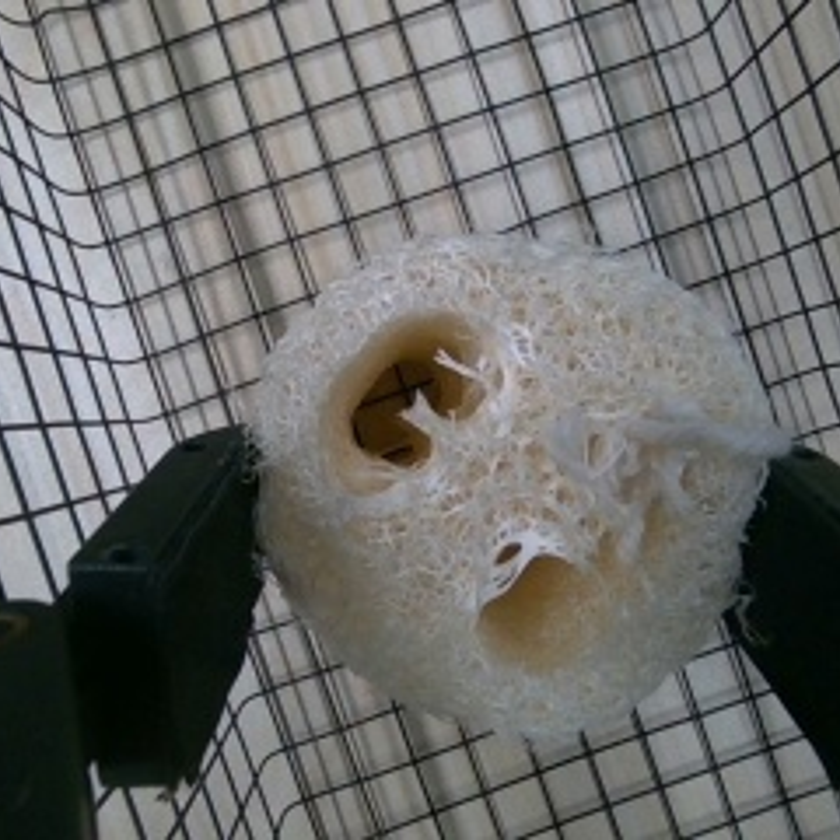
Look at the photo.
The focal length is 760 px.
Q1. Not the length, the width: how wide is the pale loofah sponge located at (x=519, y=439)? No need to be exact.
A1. about 5 centimeters

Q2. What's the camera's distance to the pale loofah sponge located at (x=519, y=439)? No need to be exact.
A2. about 8 centimeters

